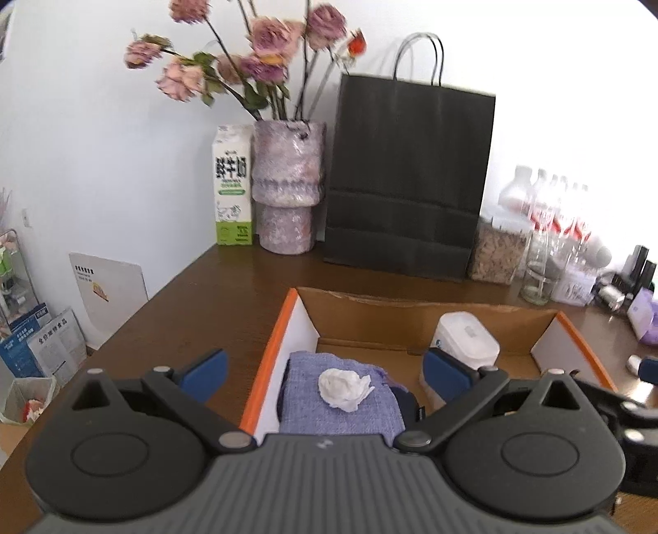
If a label said the white tissue is shorter than the milk carton seen at (231, 147), would the label be inaccurate? Return JSON.

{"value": "no"}

Suppose the white tissue and the milk carton seen at (231, 147) traded containers that were each made to measure. Which would end up with spare room, the milk carton seen at (231, 147) or the white tissue? Return JSON.

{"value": "the white tissue"}

